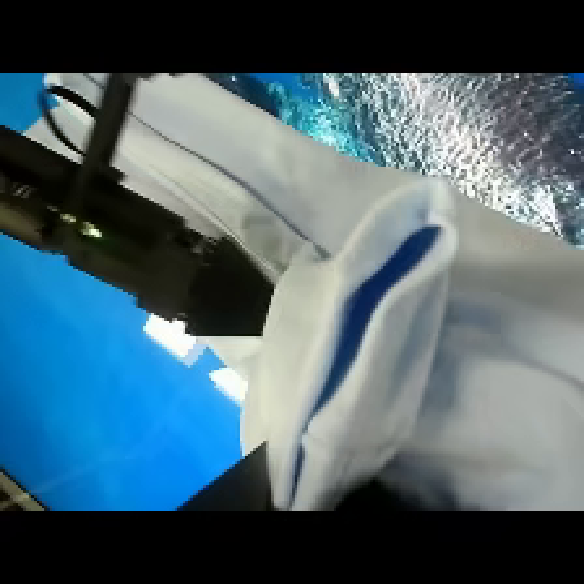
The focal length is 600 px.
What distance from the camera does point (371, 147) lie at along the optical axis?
46.6 cm

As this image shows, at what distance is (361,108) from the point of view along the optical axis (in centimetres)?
47.1

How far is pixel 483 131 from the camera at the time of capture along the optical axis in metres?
0.429

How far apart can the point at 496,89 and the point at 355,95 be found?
0.104 meters

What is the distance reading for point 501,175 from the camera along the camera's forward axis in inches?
16.54

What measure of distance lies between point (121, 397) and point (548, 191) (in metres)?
0.498

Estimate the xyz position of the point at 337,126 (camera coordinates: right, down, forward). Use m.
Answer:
(0.067, -0.160, 0.481)

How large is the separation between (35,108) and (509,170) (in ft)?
1.573

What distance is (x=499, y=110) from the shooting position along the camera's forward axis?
426 millimetres

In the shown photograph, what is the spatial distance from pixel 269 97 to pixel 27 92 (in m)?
0.289

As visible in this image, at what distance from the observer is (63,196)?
1.066 ft

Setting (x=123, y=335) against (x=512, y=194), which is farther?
(x=123, y=335)

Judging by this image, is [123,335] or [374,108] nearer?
[374,108]

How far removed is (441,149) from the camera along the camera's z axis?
440 millimetres

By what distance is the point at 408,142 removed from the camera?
452 mm

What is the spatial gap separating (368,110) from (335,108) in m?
0.029

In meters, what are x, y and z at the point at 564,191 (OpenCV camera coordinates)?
(0.208, -0.090, 0.403)

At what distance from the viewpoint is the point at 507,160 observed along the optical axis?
42.0 cm

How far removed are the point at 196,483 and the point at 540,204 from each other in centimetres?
44.8

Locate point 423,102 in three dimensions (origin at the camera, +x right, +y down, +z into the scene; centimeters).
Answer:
(12.7, -16.7, 44.9)
